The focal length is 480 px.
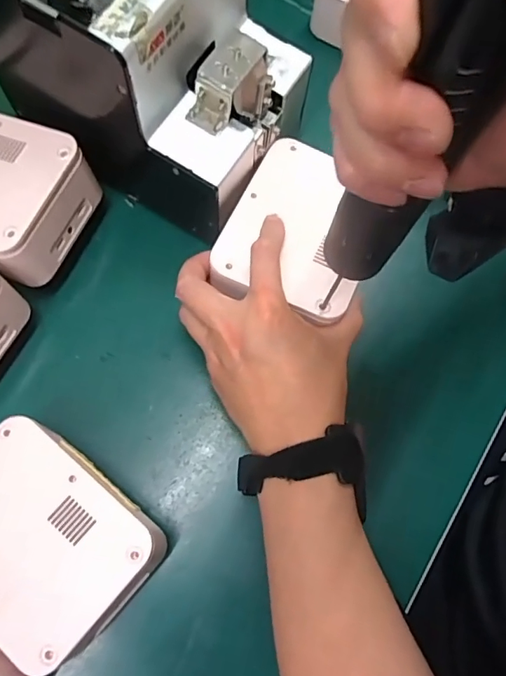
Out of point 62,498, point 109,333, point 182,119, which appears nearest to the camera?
point 62,498

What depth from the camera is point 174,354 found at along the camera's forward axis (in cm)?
36.5

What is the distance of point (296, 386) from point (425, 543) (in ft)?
0.544

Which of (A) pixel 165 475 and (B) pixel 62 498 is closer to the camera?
(B) pixel 62 498

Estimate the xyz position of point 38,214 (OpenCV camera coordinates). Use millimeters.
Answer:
(-138, -75, 329)

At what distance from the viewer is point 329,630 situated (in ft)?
0.802

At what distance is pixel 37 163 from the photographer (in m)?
0.344

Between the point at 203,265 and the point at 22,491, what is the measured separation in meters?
0.182

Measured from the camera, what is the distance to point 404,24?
138mm

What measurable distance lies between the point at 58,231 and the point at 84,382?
0.107 m

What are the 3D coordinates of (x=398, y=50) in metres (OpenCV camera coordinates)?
(0.040, -0.077, 0.142)

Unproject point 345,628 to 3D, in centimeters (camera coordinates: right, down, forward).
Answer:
(5.0, 16.0, 24.4)

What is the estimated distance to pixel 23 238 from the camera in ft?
1.064

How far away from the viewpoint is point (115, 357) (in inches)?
14.22

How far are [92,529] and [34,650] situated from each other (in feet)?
0.222

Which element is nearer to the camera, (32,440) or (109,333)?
(32,440)

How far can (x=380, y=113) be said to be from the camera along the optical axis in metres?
0.156

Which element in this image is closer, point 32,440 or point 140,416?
point 32,440

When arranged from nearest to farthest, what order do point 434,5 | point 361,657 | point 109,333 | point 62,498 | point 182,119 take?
1. point 434,5
2. point 361,657
3. point 62,498
4. point 182,119
5. point 109,333

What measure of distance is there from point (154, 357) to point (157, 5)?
0.208 m

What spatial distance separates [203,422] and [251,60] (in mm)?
237

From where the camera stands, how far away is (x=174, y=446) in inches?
13.62

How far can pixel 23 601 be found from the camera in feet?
0.848
